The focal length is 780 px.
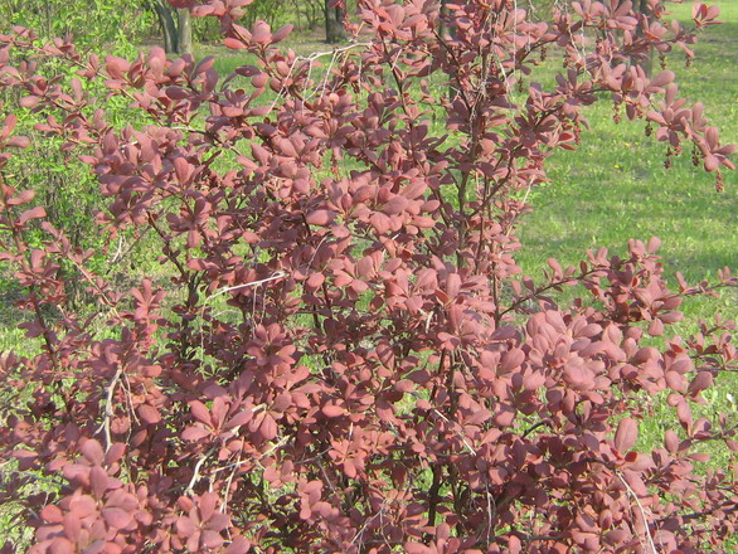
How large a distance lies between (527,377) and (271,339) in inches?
20.2

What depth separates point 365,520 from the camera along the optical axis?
166cm

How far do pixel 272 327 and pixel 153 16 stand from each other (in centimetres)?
397

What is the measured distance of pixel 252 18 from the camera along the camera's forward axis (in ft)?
79.3

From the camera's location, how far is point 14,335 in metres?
4.89

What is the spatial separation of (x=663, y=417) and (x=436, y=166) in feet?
8.87

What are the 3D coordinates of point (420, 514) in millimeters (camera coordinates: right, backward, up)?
(112, -1777, -528)

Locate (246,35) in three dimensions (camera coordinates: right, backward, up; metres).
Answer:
(-0.26, -1.65, 0.52)

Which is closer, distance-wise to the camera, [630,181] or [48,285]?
[48,285]

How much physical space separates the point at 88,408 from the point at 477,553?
944mm

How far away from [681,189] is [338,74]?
6.72 m

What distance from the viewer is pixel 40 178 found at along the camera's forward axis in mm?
4662

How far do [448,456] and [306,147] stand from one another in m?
0.72

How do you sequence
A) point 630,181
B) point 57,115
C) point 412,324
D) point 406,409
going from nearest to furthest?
point 412,324 → point 57,115 → point 406,409 → point 630,181

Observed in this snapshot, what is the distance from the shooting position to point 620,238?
253 inches

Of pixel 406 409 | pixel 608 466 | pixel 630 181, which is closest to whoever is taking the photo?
pixel 608 466

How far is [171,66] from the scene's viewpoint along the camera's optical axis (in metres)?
1.68

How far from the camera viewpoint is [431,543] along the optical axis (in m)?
1.83

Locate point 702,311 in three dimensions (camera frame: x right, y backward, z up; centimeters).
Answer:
(217, -528, -22)

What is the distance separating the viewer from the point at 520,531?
188 cm

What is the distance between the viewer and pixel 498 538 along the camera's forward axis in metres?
1.73

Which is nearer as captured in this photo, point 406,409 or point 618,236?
point 406,409

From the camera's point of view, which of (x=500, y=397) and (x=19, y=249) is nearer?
(x=500, y=397)
